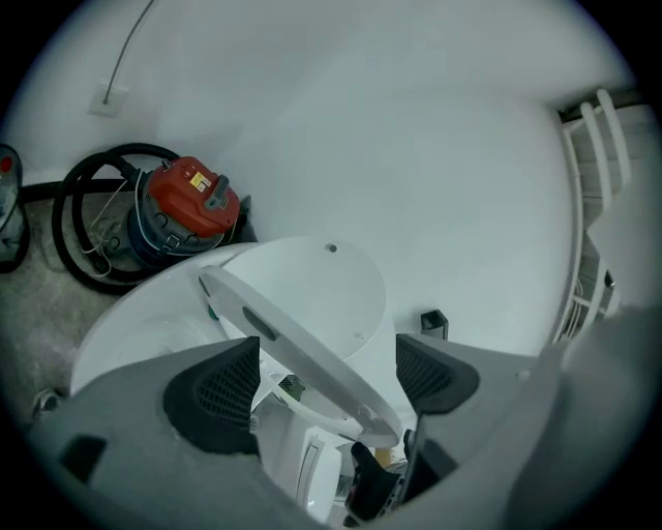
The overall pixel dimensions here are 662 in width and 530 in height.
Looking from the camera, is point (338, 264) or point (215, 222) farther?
point (215, 222)

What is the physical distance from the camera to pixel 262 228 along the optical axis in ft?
2.29

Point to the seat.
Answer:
(271,328)

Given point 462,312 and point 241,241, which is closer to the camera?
point 241,241

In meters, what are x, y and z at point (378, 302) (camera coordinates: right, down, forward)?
(0.119, 0.103, 0.381)

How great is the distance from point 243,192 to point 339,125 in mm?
533

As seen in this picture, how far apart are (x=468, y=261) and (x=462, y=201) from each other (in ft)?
0.94

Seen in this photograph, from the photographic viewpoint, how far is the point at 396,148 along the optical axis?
1.767 ft

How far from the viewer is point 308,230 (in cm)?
67.6

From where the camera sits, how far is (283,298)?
35.7 centimetres

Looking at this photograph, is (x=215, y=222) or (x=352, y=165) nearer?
(x=215, y=222)

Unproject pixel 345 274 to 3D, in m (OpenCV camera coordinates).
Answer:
(0.034, 0.029, 0.359)

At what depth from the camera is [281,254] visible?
328 millimetres

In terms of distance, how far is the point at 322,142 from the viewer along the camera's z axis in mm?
569

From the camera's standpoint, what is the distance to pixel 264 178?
63.7 cm

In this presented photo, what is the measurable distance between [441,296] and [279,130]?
1.10 meters

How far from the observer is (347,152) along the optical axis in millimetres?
571

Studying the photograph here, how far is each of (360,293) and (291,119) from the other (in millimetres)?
775
